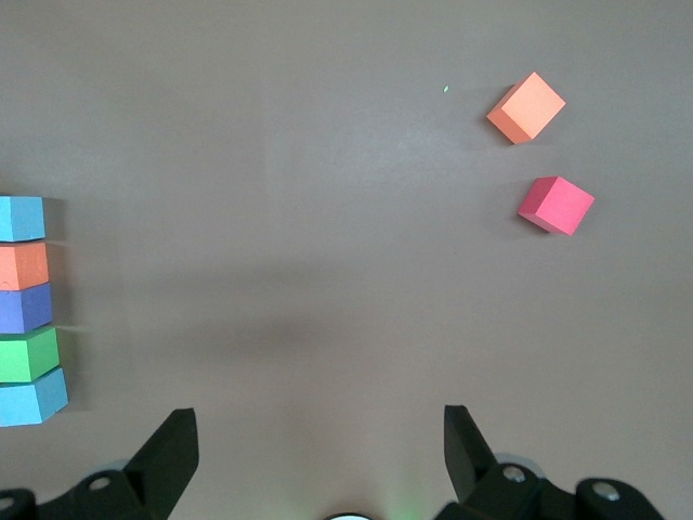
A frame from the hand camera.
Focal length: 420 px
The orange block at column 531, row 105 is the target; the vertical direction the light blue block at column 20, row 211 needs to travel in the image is up.
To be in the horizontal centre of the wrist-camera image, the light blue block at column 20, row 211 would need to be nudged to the right.
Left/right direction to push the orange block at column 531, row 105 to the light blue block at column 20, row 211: left.
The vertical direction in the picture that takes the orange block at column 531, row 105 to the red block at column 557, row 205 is down.
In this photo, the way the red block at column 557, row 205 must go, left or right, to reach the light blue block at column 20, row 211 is left.
